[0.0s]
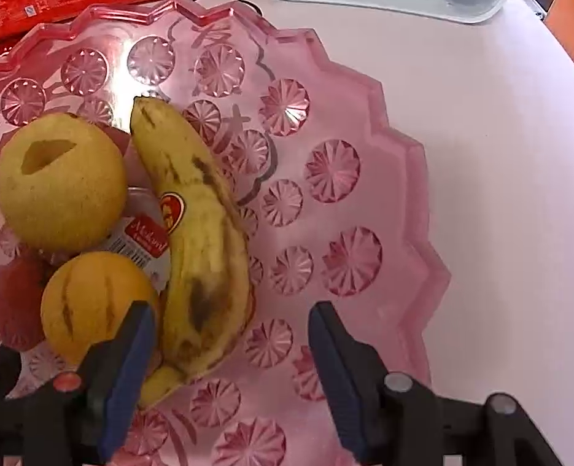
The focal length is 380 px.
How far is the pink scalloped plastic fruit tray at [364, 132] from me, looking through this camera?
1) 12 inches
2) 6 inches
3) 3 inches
2) 6 inches
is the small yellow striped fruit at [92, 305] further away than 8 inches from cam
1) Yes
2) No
2) No
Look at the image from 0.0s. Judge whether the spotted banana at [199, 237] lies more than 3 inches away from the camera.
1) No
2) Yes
2) Yes
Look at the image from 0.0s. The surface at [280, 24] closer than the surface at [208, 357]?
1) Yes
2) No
2) No
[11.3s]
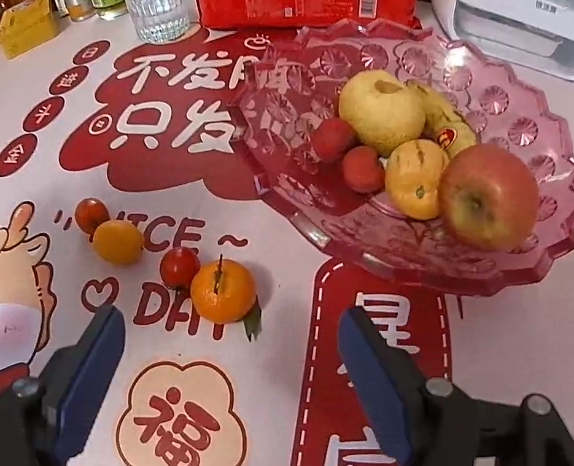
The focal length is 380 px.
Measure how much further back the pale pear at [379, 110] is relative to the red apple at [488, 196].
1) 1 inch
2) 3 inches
2) 3 inches
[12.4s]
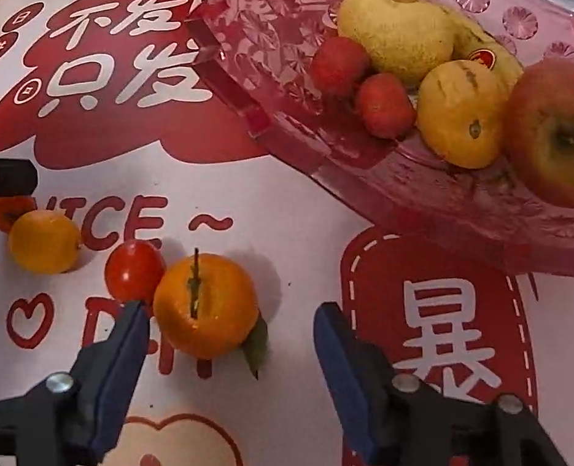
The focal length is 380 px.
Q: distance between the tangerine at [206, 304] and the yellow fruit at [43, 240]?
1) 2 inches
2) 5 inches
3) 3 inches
3) 3 inches
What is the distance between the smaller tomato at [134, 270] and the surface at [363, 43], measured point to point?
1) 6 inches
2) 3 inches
1) 6 inches
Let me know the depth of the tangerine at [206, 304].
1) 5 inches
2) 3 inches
1) 5 inches
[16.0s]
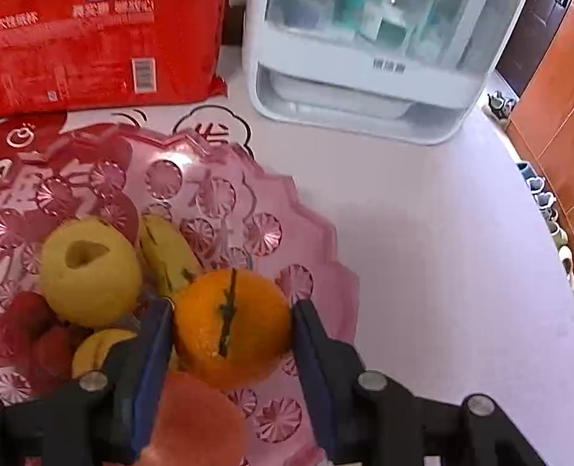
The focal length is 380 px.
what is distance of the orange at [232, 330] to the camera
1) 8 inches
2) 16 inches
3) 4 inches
3) 4 inches
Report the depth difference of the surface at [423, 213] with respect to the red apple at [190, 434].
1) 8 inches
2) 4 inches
1) 8 inches
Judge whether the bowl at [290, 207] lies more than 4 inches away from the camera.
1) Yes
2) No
1) Yes
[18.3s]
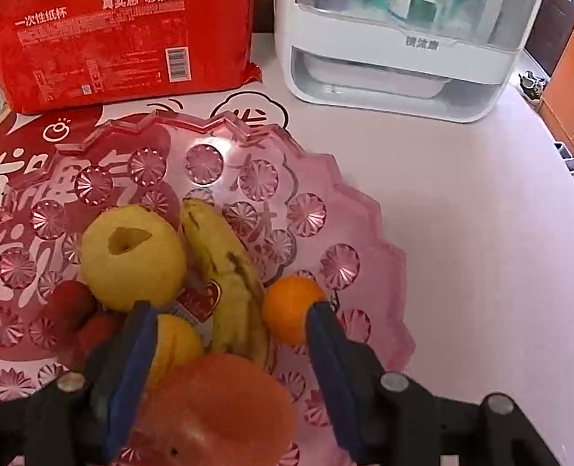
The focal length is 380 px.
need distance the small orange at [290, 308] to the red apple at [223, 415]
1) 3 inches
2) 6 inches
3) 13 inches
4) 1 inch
1) 3 inches
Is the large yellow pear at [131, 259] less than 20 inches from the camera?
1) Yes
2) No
1) Yes
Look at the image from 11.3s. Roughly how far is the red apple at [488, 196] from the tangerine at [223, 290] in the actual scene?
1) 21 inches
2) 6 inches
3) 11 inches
2) 6 inches
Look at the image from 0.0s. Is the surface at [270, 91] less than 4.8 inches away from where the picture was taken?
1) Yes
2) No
2) No
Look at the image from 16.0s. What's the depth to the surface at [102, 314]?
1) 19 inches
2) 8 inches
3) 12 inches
2) 8 inches
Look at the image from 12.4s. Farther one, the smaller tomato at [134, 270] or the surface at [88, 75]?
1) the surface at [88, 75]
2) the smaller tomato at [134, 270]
1) the surface at [88, 75]
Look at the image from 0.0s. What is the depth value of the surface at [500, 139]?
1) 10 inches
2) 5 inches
1) 10 inches
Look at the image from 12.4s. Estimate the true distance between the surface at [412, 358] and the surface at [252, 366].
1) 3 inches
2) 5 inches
1) 3 inches
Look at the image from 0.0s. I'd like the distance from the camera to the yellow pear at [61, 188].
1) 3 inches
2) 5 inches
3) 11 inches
2) 5 inches
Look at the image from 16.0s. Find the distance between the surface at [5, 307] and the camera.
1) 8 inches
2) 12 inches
1) 8 inches
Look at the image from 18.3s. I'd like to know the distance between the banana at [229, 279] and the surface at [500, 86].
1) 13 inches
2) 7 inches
1) 13 inches
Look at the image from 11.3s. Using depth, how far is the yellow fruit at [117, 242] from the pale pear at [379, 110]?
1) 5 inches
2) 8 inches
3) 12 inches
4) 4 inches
2) 8 inches
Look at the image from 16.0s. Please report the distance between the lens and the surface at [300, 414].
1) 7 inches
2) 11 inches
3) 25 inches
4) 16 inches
1) 7 inches
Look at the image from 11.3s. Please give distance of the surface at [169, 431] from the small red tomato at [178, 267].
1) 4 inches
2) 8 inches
1) 4 inches
